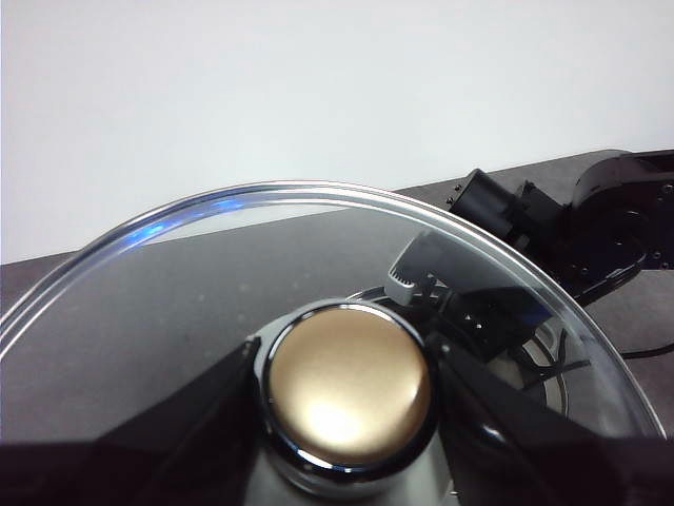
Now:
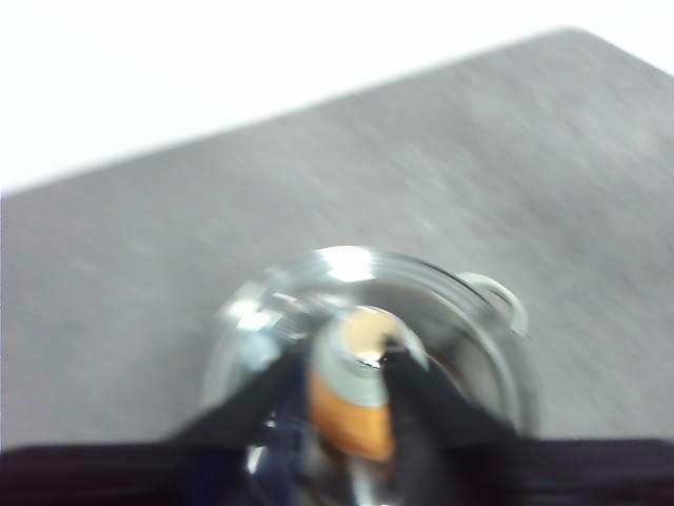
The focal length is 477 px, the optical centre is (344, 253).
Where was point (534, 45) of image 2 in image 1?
[581, 157]
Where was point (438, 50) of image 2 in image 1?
[495, 155]
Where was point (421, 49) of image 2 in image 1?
[481, 153]
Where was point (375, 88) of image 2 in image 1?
[440, 182]
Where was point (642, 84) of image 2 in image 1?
out of view
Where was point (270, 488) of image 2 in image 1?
on the gripper
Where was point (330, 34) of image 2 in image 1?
[406, 136]
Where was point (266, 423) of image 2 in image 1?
on the gripper
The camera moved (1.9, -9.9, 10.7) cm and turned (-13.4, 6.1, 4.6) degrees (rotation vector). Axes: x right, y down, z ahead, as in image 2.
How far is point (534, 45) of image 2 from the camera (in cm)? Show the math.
Match in image 1: (581, 157)
Lens distortion: small
Corrected for the turn = (581, 157) rotated by (13.4, -6.1, -4.6) degrees = (524, 22)
Disparity in y = 22 - 45 = -23 px
Pixels from centre = 22 - 253 = -231 px
Depth = (focal length × move down - pixels from centre × move ahead) / disparity = (477 × (-9.9) - (-231) × 10.7) / (-23) = (-4722.3 - (-2471.7)) / (-23) = -2250.6 / (-23) = 97.9 cm
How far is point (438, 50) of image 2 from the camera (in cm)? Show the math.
Match in image 1: (495, 155)
Lens distortion: small
Corrected for the turn = (495, 155) rotated by (13.4, -6.1, -4.6) degrees = (437, 24)
Disparity in y = 24 - 50 = -26 px
Pixels from centre = 24 - 253 = -229 px
Depth = (focal length × move down - pixels from centre × move ahead) / disparity = (477 × (-9.9) - (-229) × 10.7) / (-26) = (-4722.3 - (-2450.3)) / (-26) = -2272 / (-26) = 87.4 cm
